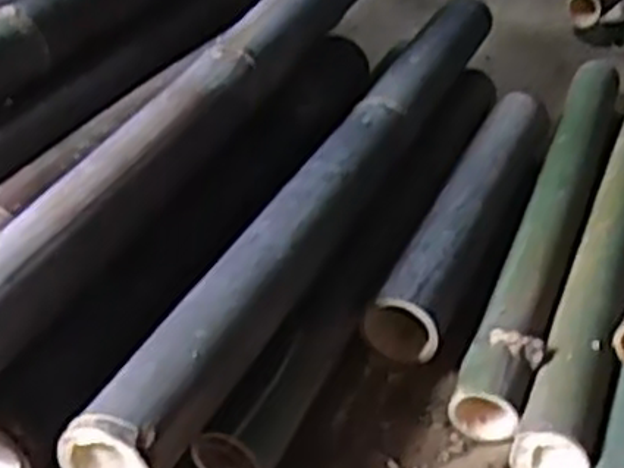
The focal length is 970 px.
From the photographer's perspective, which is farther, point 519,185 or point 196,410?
point 519,185

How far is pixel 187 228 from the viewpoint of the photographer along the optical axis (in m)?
0.847

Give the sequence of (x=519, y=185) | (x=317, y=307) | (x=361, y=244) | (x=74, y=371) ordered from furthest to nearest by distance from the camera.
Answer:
(x=519, y=185) > (x=361, y=244) > (x=317, y=307) > (x=74, y=371)

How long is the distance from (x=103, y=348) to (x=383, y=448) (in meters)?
0.241

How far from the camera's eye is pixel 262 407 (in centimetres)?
74.4

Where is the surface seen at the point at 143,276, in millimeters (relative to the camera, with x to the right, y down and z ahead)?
(-139, 35, 798)

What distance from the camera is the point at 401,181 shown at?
0.991m

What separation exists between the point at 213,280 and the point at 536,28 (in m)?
0.839

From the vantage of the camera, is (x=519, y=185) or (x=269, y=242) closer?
(x=269, y=242)

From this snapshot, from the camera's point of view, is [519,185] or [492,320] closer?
[492,320]

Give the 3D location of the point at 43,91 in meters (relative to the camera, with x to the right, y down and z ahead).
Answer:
(-0.245, -0.130, 0.881)

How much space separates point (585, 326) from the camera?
85.6cm

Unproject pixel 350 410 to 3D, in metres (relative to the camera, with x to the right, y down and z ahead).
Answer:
(0.032, 0.148, 0.819)

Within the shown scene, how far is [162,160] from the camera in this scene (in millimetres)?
788

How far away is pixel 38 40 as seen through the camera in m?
0.891

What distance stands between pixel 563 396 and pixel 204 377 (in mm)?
291

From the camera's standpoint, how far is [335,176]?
873mm

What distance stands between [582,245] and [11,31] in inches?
22.82

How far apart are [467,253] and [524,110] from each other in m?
0.265

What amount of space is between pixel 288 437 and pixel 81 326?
0.599 feet

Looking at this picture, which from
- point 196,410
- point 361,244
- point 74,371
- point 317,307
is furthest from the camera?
point 361,244

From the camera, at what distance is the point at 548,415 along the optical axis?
759mm

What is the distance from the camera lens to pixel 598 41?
140.7 cm
